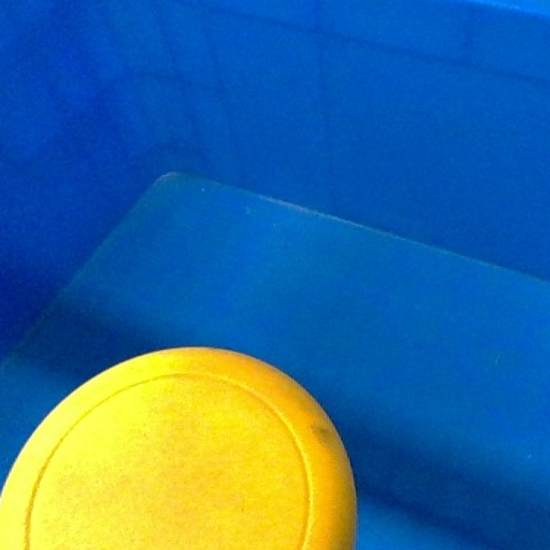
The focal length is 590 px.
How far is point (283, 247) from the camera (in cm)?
36.2
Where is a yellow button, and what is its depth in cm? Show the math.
Position in the image: (172, 502)
Endpoints: (0, 498), (356, 498)
Span in the image = 356 - 0 = 356 px
Real span ≈ 4.1 cm
Depth = focal length · real span / span in the image = 590 · 4.1 / 356 = 6.8 cm
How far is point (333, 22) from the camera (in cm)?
25.8
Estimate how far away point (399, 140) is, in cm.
29.6
